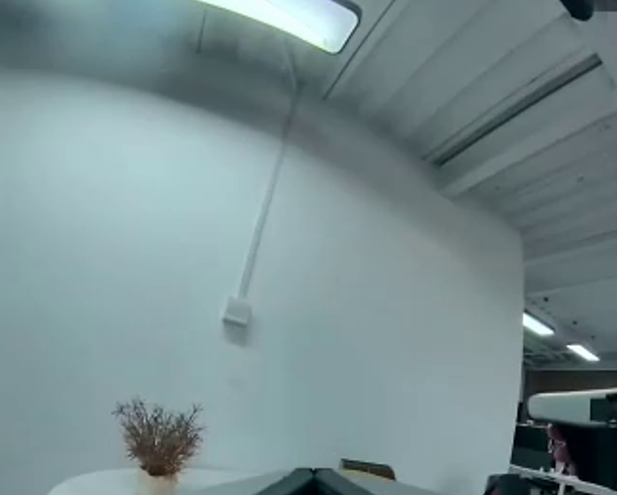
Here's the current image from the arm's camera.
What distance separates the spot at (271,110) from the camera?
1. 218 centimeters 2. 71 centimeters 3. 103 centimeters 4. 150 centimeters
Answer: 4
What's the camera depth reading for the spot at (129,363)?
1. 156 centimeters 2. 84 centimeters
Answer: 2
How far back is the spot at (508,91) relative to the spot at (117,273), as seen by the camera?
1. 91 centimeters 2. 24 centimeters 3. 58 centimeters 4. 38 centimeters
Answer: 4
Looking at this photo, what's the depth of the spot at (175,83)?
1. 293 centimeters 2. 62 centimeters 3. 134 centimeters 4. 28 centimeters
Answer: 3
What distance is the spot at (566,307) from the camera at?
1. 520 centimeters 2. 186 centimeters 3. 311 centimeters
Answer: 3
